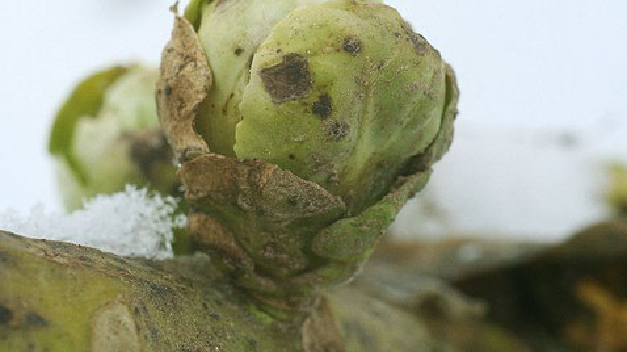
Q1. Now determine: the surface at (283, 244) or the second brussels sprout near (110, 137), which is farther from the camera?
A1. second brussels sprout near (110, 137)

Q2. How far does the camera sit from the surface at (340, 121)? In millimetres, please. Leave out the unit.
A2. 120

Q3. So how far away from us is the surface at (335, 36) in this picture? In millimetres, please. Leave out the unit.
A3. 119

